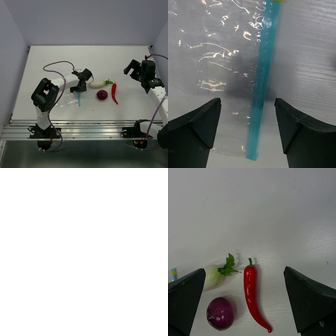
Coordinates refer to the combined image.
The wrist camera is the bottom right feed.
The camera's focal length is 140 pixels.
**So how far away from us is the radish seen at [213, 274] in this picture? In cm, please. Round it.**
33 centimetres

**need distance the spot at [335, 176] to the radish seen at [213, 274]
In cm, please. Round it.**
34 centimetres

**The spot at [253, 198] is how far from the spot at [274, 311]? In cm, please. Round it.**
28 centimetres

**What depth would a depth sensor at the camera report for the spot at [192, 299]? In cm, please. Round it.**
12 centimetres

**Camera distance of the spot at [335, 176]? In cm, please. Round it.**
29 centimetres

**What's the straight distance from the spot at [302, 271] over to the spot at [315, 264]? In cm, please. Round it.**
3 centimetres

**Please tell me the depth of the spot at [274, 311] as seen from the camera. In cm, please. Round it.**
32 centimetres

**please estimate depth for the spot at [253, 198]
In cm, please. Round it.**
36 centimetres

